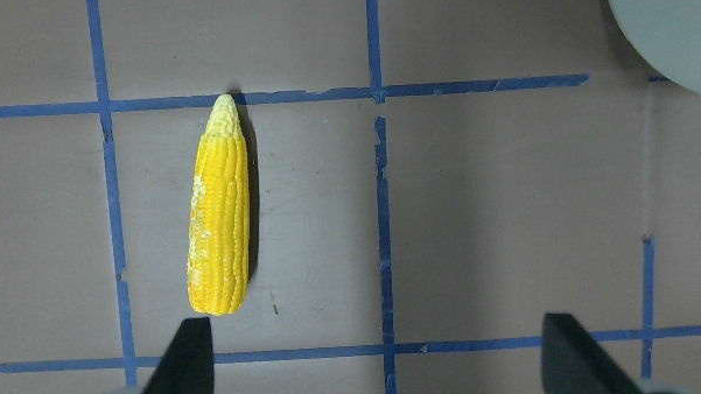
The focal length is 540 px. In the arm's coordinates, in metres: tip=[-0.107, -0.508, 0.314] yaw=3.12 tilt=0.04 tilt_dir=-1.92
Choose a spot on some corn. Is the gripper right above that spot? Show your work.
Corn: pixel (219, 202)
Spot straight below the gripper: (343, 172)
Gap right in the image ≈ -0.103 m
Gap up in the image ≈ -0.016 m
Image right, in the arm's axes = (cos(yaw), sin(yaw)) = (cos(3.12), sin(3.12)) = (-1.000, 0.022)
Image up, in the arm's axes = (-sin(yaw), cos(yaw)) = (-0.022, -1.000)
Move = gap right × image right + gap up × image up = -0.103 × (-1.000, 0.022) + (-0.016) × (-0.022, -1.000) = (0.103, 0.014) m
Goal = tip + move = (-0.107, -0.508) + (0.103, 0.014) = (-0.004, -0.494) m
Length of the move = √(0.103² + 0.014²) = 0.104 m
Lined up (within 0.02 m)? 0.104 ≥ 0.02, so no
